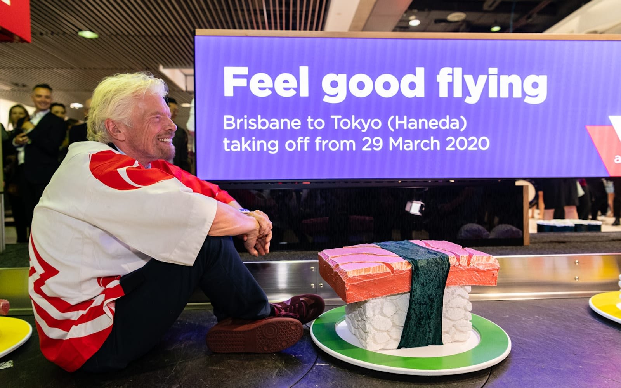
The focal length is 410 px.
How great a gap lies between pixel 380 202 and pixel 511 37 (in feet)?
3.72

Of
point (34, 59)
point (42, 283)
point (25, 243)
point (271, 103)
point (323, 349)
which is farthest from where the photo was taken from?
point (34, 59)

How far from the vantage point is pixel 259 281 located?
201 cm

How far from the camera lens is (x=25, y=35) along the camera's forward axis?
1886 millimetres

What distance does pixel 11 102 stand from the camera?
25.0 ft

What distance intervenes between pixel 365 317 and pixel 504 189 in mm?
1547

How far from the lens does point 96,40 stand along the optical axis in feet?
19.0

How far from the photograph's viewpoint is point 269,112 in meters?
2.15

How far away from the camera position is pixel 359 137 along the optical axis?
219 cm

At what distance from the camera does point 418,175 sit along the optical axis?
2217mm

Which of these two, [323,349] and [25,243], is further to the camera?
[25,243]

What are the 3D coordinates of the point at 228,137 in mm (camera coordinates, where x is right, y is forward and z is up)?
(-428, 2129, 295)

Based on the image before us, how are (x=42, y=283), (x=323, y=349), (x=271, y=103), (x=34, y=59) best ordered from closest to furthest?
(x=42, y=283)
(x=323, y=349)
(x=271, y=103)
(x=34, y=59)

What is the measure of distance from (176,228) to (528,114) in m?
1.97

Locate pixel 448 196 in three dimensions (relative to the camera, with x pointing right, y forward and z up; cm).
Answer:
(82, 243, -1)

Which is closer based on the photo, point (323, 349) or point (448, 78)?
point (323, 349)

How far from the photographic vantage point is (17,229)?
347 cm

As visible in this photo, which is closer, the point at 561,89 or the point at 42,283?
the point at 42,283

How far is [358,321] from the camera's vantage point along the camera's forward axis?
1.41 m

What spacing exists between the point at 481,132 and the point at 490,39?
1.62 ft

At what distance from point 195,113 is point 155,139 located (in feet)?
2.23

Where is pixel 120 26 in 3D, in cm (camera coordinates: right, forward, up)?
(-248, 534, 218)

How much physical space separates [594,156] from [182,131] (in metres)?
3.15
